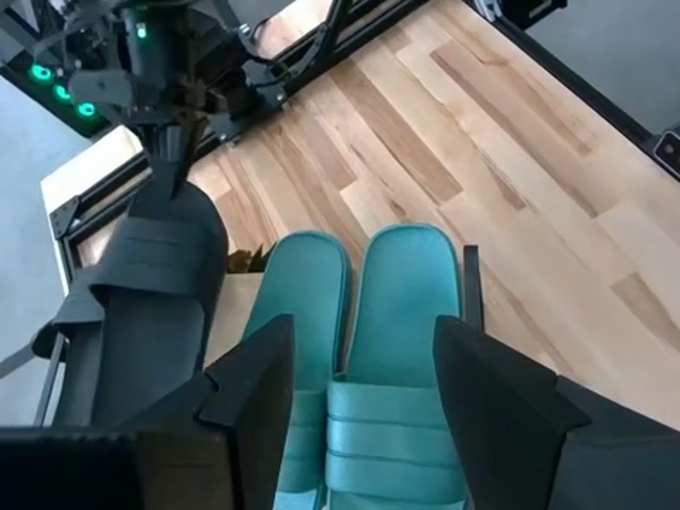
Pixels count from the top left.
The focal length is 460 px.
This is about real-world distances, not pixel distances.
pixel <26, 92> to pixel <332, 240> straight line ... 213.0 cm
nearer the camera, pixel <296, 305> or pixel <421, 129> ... Pixel <296, 305>
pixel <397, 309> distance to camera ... 36.0 cm
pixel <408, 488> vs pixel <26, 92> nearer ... Pixel <408, 488>
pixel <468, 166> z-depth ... 59.0 cm
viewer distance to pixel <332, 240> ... 40.1 cm
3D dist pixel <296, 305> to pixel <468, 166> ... 32.1 cm
